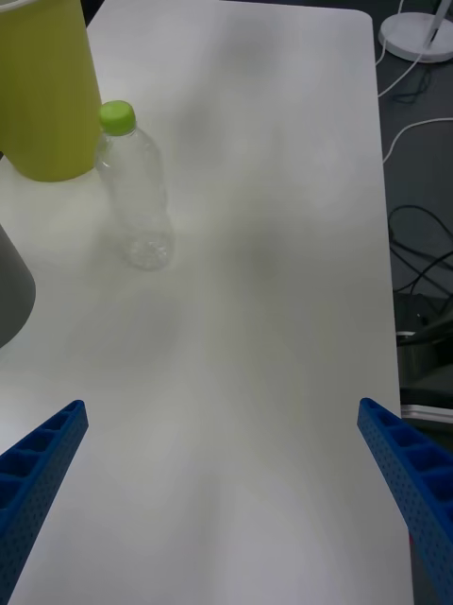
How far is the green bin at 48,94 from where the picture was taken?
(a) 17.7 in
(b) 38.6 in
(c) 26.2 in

(a) 17.7 in

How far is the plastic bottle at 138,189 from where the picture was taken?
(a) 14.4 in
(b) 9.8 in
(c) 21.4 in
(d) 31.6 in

(a) 14.4 in

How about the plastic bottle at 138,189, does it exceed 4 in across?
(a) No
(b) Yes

(a) No

